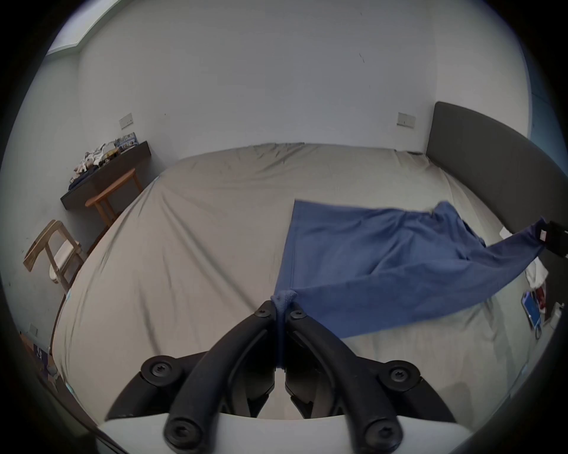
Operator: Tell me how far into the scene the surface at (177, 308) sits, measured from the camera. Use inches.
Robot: 10.7 in
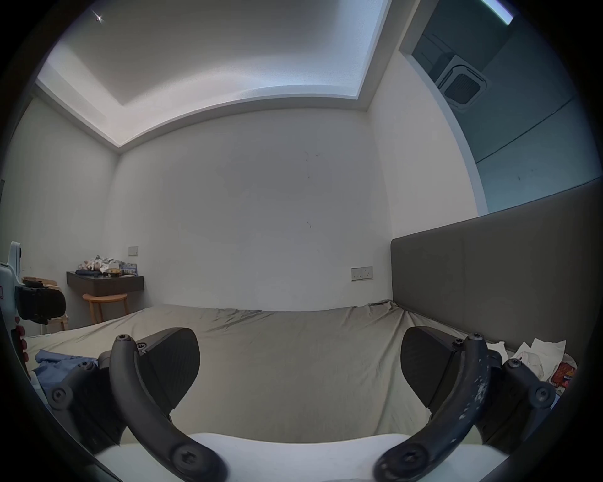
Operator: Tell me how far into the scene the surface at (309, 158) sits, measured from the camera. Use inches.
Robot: 55.7 in
